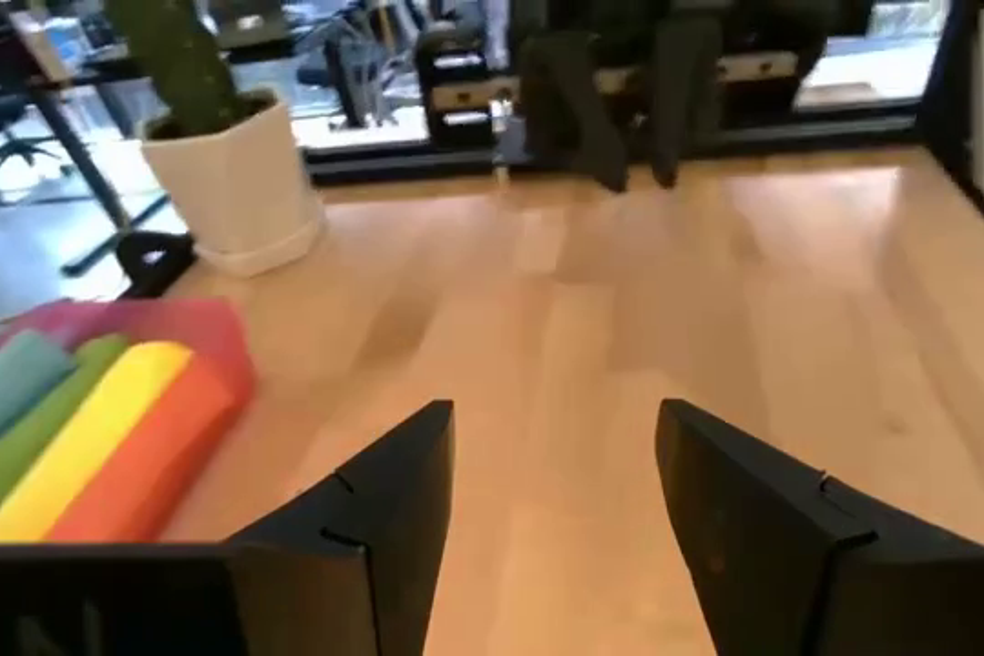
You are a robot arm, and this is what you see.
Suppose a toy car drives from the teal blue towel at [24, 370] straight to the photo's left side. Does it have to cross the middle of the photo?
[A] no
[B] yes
A

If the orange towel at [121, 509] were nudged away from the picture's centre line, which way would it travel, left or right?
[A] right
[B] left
B

